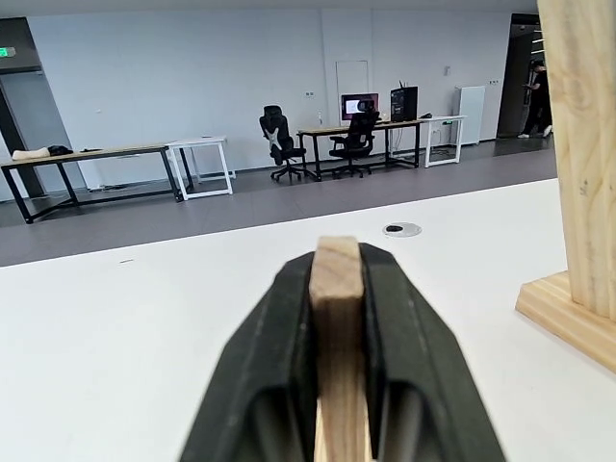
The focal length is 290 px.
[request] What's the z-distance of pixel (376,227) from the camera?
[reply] Approximately 0.443 metres.
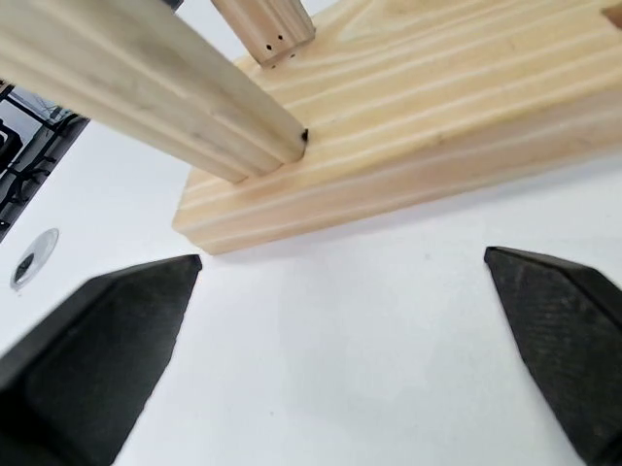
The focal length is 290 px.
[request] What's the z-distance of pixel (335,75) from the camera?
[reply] Approximately 0.154 metres.
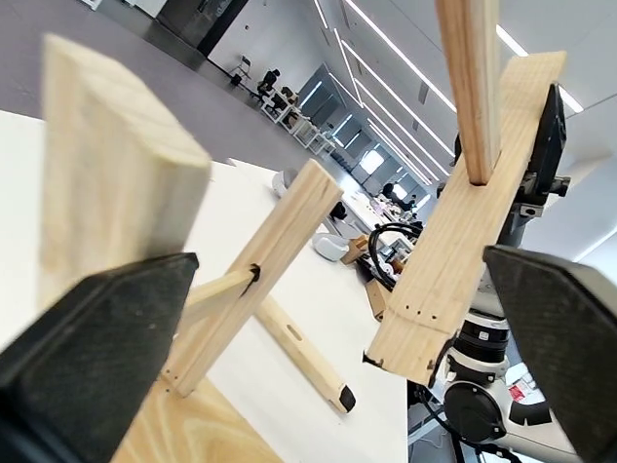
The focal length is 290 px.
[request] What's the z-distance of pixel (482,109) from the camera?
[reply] Approximately 0.126 metres.
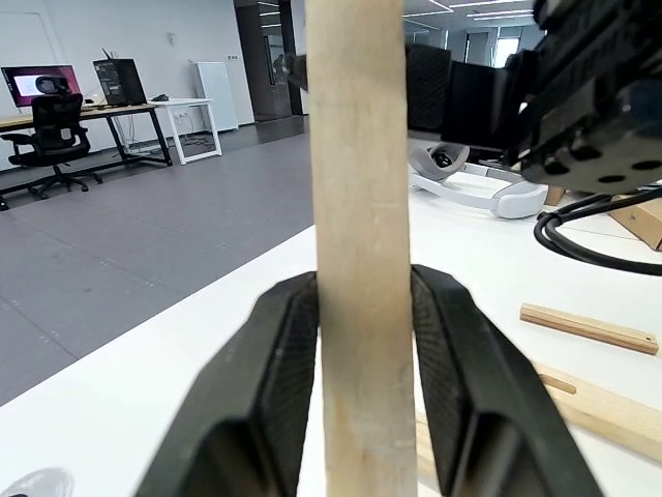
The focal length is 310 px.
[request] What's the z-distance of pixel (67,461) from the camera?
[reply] Approximately 0.271 metres.
